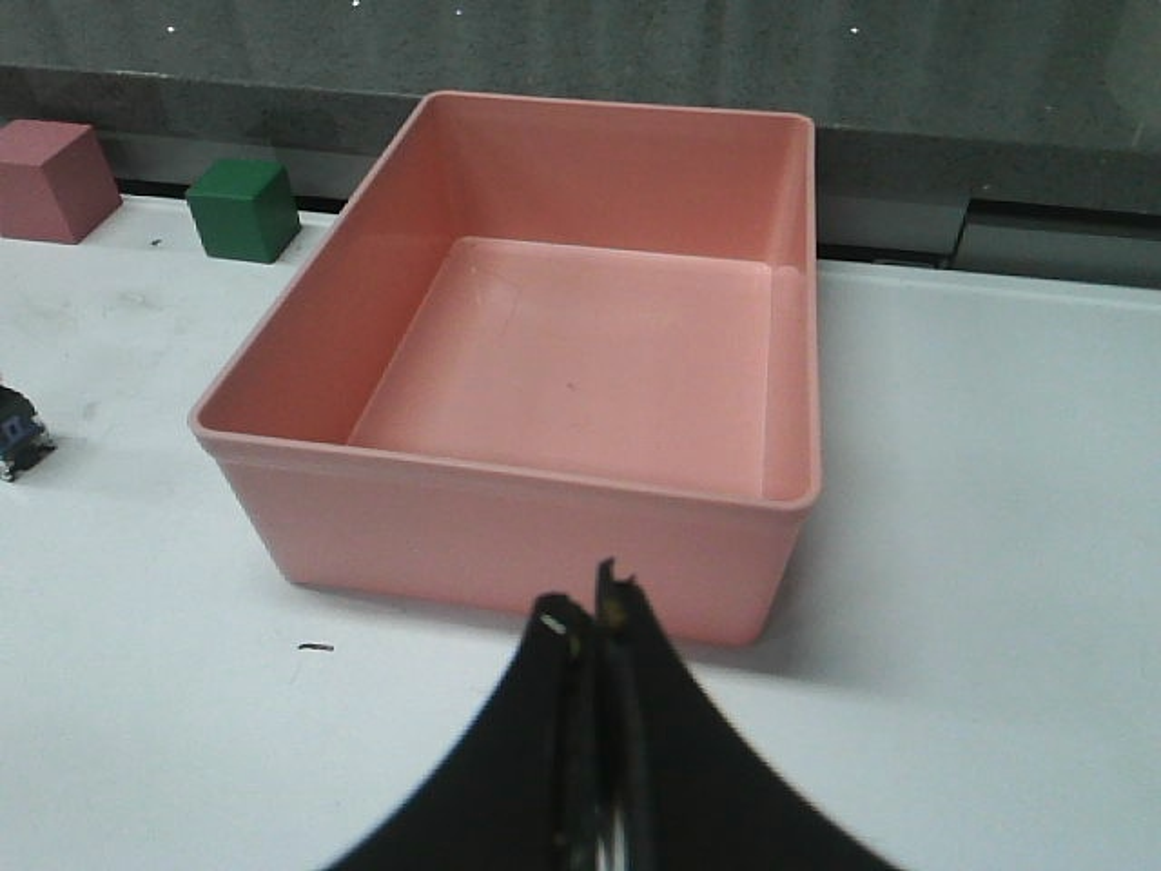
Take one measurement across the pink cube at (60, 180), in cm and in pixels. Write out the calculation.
Physical size ≈ 8.0 cm
Opposite edges: (60, 124), (60, 242)
Size in the image = 242 - 124 = 118 px
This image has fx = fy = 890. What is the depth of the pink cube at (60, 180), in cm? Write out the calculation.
Depth = focal length · physical size / size in the image = 890 · 8.0 / 118 = 60.3 cm
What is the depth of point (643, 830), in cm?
6.7
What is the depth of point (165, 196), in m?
0.680
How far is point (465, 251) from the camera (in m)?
0.610
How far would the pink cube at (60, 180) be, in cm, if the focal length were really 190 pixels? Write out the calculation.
Depth = focal length · physical size / size in the image = 190 · 8.0 / 118 = 12.9 cm
